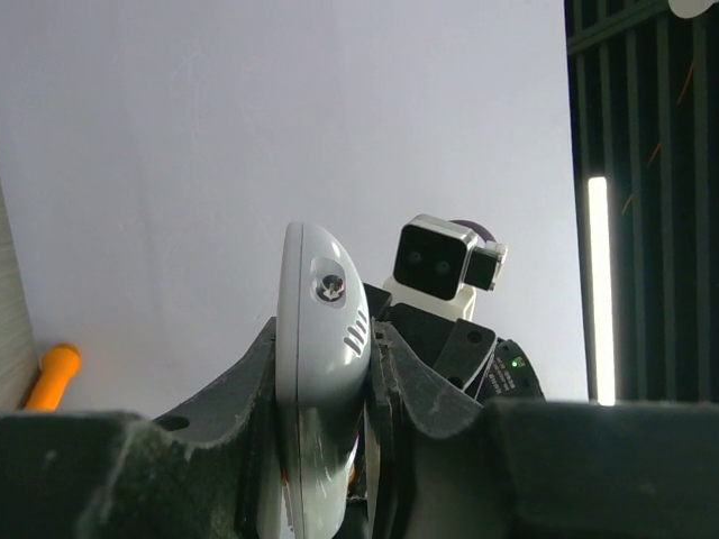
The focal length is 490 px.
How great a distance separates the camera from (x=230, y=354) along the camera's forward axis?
760 mm

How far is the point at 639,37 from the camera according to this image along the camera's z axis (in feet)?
7.271

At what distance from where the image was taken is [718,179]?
2.022m

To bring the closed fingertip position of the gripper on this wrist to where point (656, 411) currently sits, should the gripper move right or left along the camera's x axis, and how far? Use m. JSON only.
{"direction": "right", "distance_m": 0.030}

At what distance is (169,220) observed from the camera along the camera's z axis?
2.335 feet

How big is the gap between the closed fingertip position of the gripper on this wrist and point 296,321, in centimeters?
5.1

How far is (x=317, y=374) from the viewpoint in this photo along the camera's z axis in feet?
0.314

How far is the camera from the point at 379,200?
80.0 centimetres

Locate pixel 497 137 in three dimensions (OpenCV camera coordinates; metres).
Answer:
(0.236, -0.227, 0.843)

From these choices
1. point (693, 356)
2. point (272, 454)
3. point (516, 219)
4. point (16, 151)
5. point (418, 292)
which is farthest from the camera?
point (693, 356)

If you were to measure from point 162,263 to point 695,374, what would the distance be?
2.386 m

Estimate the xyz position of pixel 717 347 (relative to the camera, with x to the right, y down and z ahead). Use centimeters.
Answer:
(150.6, 32.9, 207.6)

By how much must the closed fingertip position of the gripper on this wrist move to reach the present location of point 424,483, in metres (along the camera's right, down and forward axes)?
(0.016, 0.006, -0.092)

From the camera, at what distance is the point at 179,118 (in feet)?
2.303

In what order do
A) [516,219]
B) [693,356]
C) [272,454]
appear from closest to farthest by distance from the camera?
1. [272,454]
2. [516,219]
3. [693,356]

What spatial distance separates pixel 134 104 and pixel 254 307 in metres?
0.344

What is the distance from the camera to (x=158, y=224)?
0.708 meters

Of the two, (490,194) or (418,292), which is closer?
(418,292)

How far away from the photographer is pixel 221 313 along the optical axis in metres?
0.749

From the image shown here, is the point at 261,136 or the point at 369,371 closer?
the point at 369,371

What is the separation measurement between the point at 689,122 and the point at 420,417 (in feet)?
8.382

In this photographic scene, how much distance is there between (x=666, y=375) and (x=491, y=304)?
6.301 ft

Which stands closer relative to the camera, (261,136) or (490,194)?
(261,136)

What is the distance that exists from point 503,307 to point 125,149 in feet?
2.209

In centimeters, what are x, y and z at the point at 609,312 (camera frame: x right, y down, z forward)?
(127.3, 22.0, 250.7)

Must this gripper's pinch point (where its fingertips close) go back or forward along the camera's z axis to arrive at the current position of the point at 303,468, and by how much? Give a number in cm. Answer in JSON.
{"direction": "back", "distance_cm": 4.6}

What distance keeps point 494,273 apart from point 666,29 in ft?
7.814
